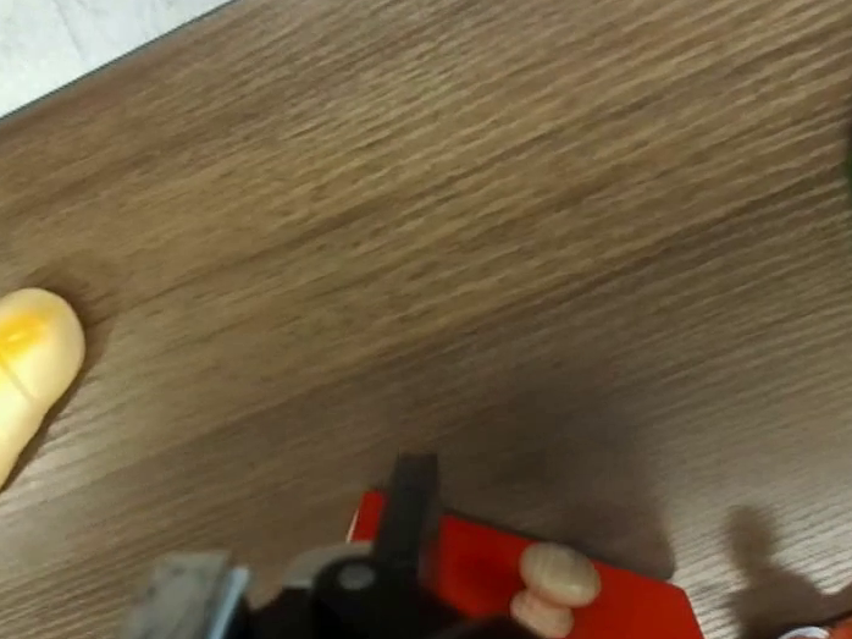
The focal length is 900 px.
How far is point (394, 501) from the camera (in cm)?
13.7
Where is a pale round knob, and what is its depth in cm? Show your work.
Position in the image: (560, 574)
Edge pixels: (521, 555), (597, 594)
Span in pixels = sqrt((597 - 521)**2 + (594 - 555)**2) = 85 px
Actual span ~ 2.7 cm
Depth = focal length * actual span / span in pixels = 900 * 2.7 / 85 = 28.6 cm
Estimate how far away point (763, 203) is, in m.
0.254
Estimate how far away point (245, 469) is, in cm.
28.9
